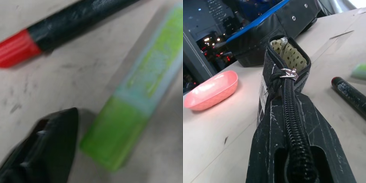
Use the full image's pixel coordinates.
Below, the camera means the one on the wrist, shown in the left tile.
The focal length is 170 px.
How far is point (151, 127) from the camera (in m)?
0.10
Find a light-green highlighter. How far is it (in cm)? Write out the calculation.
Pixel: (146, 79)
Edges: (129, 73), (163, 95)
Size in pixels = √((163 - 129)² + (95 - 73)²) = 40 px
Physical size ≈ 2.3 cm
Distance from the camera = focal length · physical size / size in pixels = 170 · 2.3 / 40 = 9.8 cm
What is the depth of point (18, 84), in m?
0.12
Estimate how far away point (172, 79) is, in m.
0.10
